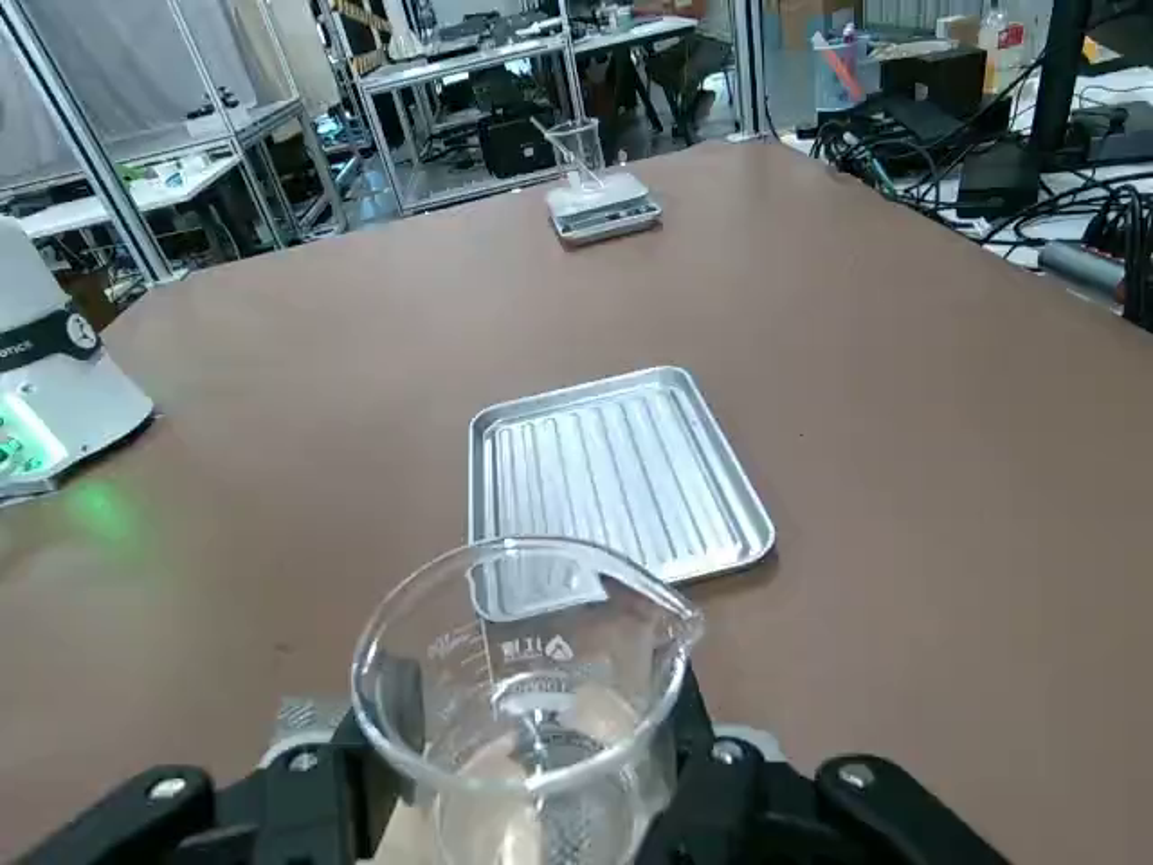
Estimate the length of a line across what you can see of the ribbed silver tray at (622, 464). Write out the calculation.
True span ~ 19.8 cm
Edge pixels: (469, 517), (735, 460)
Span in the image = sqrt((735 - 469)**2 + (517 - 460)**2) = 272 px
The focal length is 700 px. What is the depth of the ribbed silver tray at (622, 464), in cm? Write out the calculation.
Distance from the camera = focal length * true span / span in the image = 700 * 19.8 / 272 = 51.0 cm
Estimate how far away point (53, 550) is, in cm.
60.8
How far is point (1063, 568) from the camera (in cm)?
38.8
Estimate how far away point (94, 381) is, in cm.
72.2
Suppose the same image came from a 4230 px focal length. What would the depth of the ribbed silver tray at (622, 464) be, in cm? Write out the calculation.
Distance from the camera = focal length * true span / span in the image = 4230 * 19.8 / 272 = 307.9 cm
